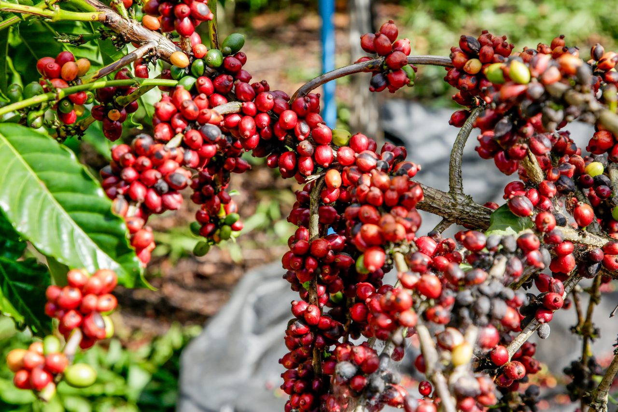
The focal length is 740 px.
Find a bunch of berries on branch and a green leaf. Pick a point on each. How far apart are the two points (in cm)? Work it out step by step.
Bunch of berries on branch: at (75, 330), depth ≈ 42.3 cm
Green leaf: at (507, 222), depth ≈ 48.8 cm
Gap across the image ≈ 27.1 cm
Depth gap = 48.8 - 42.3 = 6.5 cm
Total distance = sqrt(gap across the image^2 + depth gap^2) = sqrt(27.1^2 + 6.5^2) = 27.9 cm
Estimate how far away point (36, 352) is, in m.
0.424
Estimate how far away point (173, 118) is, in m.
0.470
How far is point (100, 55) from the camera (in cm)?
63.0
